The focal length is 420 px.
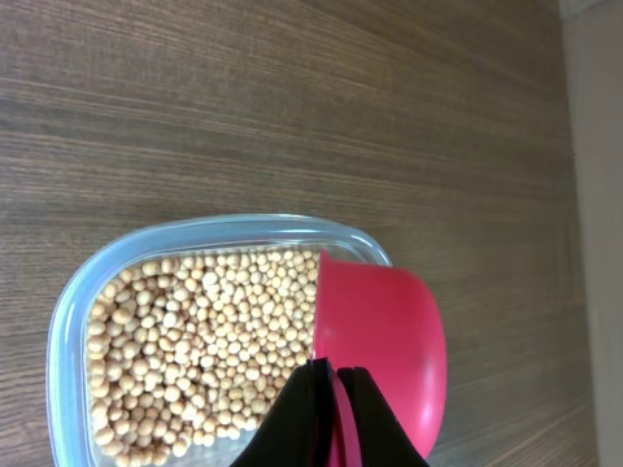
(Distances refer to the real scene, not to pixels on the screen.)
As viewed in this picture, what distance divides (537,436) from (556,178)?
292 mm

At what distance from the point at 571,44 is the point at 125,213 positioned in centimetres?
56.9

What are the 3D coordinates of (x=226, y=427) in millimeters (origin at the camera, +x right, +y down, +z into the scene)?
(-42, 97, 213)

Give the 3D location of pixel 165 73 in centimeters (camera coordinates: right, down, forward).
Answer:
(-8.4, -9.2, 24.5)

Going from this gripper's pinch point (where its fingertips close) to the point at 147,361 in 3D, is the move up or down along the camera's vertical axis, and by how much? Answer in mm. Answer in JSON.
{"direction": "down", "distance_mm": 22}

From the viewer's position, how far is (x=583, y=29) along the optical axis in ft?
1.660

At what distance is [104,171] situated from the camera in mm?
224

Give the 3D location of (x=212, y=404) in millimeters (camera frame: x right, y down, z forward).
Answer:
(-50, 86, 215)

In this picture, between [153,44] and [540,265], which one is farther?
[540,265]

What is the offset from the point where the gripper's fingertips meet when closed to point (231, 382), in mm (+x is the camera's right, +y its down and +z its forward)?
(-46, 43, 126)

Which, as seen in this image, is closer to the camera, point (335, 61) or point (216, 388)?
point (216, 388)

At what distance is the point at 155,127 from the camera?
0.240 metres

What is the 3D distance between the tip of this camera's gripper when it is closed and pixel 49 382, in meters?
0.110

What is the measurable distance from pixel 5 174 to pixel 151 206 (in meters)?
0.066

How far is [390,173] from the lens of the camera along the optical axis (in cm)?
33.8

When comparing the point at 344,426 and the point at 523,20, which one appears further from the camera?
the point at 523,20

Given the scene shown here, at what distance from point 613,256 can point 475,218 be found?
232 millimetres

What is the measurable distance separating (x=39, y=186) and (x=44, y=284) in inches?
1.88

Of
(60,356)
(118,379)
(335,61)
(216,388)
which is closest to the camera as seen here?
(60,356)

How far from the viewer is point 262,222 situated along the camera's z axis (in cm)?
19.3

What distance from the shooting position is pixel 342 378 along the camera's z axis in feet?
0.284

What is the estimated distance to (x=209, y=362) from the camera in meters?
0.219

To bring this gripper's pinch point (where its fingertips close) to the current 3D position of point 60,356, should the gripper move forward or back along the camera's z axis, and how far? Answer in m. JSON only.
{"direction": "forward", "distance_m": 0.055}

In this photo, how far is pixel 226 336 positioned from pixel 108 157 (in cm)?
11.3

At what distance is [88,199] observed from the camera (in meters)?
0.219

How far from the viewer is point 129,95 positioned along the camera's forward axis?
0.234 m

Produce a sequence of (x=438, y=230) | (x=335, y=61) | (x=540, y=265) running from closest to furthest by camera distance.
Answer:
(x=335, y=61) → (x=438, y=230) → (x=540, y=265)
